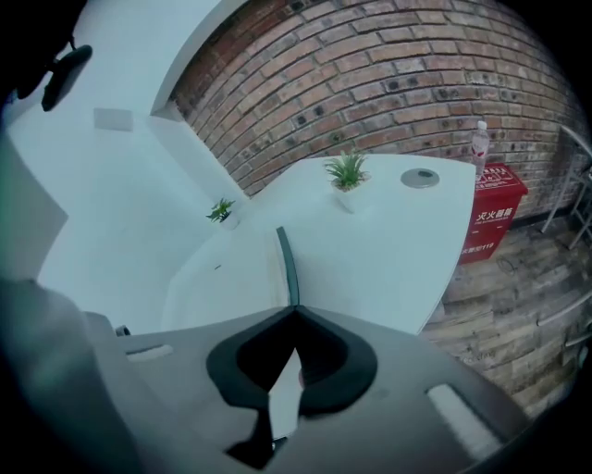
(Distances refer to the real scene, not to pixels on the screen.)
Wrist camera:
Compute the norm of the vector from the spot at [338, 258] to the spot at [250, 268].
16.1 centimeters

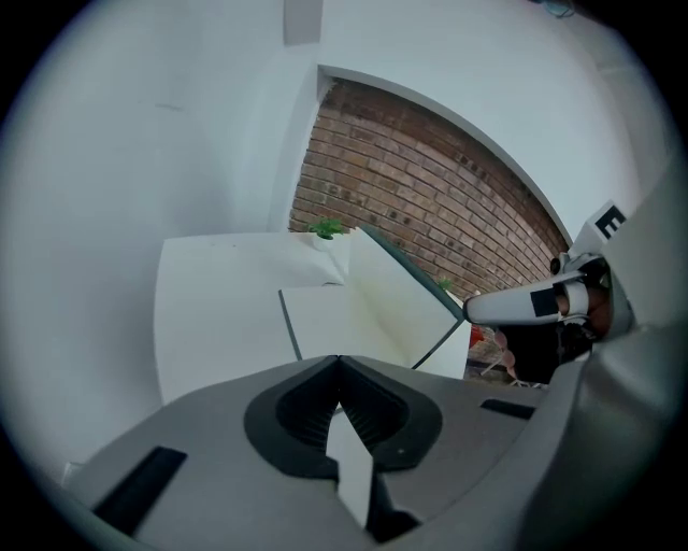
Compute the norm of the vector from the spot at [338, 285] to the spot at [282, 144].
58.4 centimeters

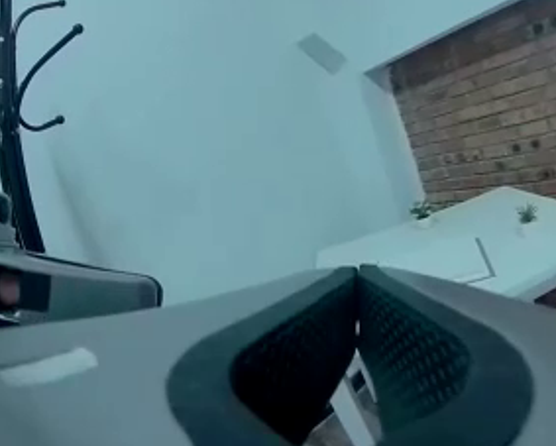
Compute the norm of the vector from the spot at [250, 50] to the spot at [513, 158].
118.3 centimeters

